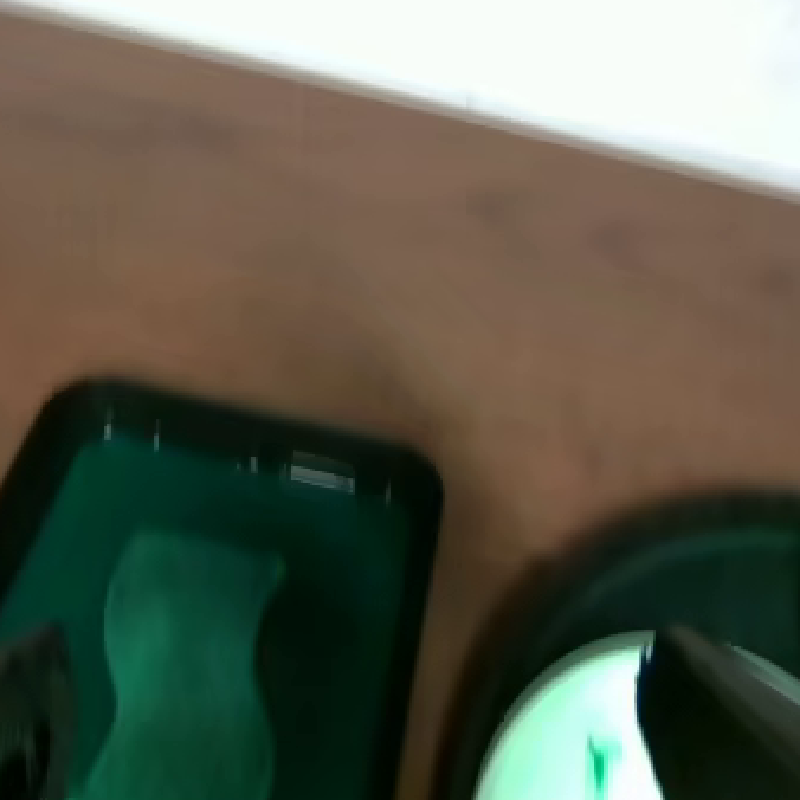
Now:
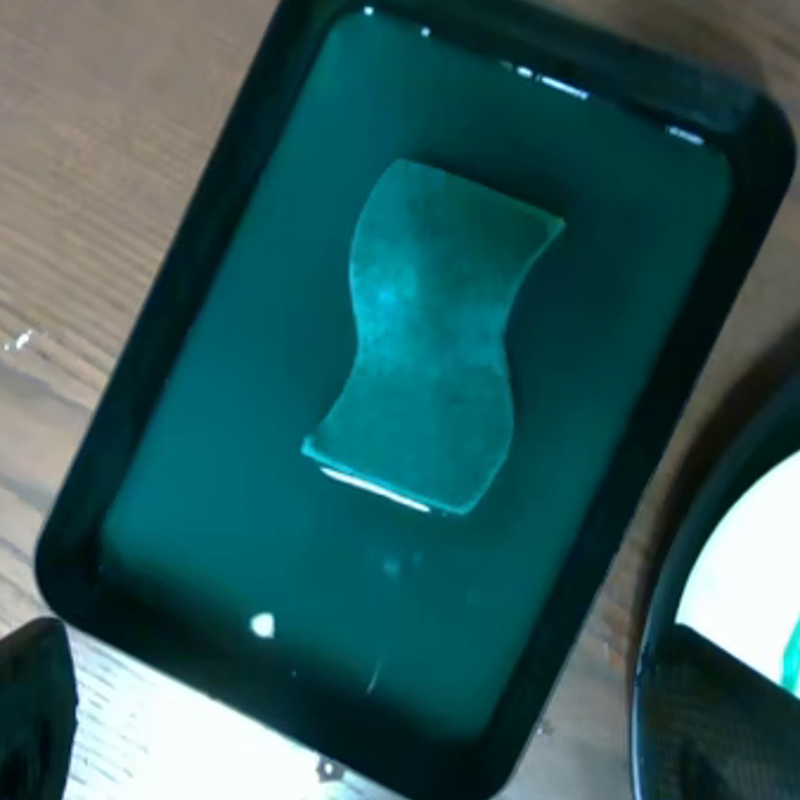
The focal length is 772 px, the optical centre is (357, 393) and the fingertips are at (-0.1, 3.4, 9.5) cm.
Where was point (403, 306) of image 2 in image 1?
[155, 654]
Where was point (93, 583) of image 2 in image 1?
out of view
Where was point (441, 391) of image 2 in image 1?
[198, 728]
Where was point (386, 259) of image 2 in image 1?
[136, 614]
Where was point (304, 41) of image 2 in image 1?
[53, 463]
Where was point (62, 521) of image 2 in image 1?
out of view
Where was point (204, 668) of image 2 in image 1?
out of view
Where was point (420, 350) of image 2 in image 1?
[175, 692]
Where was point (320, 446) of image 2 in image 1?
out of view
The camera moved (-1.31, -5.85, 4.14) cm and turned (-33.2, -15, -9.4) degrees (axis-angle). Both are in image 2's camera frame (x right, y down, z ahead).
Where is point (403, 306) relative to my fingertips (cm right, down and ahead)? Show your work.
Match in image 1: (155, 654)
Lens distortion: small
Corrected for the turn = (155, 654) rotated by (33.2, 15, 9.4) degrees = (366, 173)
Parallax in y = 173 - 306 = -133 px
Pixels from centre = 173 - 393 = -220 px
Depth = (focal length * move down - pixels from centre * move ahead) / parallax = (772 * (-5.85) - (-220) * 4.14) / (-133) = (-4516.2 - (-910.8)) / (-133) = -3605.4 / (-133) = 27.1 cm
Right of the camera = (x - centre x) * depth / focal length = (403 - 357) * 27.1 / 772 = 1.6 cm
Down from the camera = (y - centre y) * depth / focal length = (306 - 393) * 27.1 / 772 = -3.1 cm
From the fingertips = (right, down, depth) - fingertips = (1.6, -3.1, 27.1) - (-0.1, 3.4, 9.5) = (1.7, -6.5, 17.6) cm
Between the fingers? no
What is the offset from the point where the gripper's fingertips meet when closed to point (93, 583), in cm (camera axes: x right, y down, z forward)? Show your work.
Match in image 1: out of view, so can't triangulate
Estimated depth ~ 30.4 cm
Right of the camera = (x - centre x) * depth / focal length = (93 - 357) * 30.4 / 772 = -10.4 cm
Down from the camera = (y - centre y) * depth / focal length = (583 - 393) * 30.4 / 772 = 7.5 cm
From the fingertips = (right, down, depth) - fingertips = (-10.4, 7.5, 30.4) - (-0.1, 3.4, 9.5) = (-10.3, 4.1, 20.9) cm
Between the fingers? no
